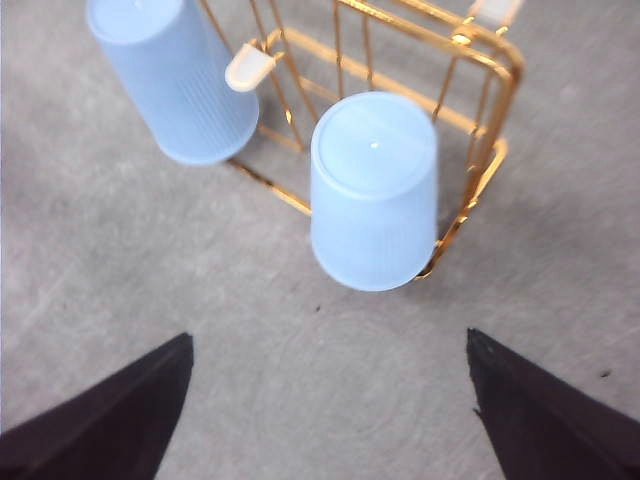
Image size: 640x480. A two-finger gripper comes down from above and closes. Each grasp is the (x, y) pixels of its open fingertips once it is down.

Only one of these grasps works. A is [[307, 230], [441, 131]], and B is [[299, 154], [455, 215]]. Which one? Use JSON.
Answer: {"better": "B", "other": "blocked"}

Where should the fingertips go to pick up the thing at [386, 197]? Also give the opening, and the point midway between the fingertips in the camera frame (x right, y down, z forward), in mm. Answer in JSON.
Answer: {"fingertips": [[294, 204], [457, 182]], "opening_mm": 81, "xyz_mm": [23, -23, 226]}

